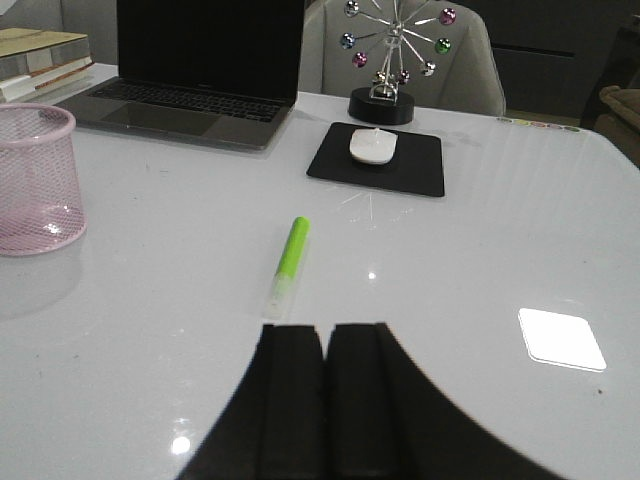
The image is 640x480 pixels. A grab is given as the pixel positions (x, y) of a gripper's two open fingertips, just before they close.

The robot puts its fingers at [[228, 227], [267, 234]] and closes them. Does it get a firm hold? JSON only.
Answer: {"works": false, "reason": "misses"}

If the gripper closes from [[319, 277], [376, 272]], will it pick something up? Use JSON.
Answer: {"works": false, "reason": "misses"}

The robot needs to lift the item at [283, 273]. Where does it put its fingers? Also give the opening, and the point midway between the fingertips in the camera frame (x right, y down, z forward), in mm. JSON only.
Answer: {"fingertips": [[272, 251], [314, 258]], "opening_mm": 37, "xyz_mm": [-21, 23, 431]}

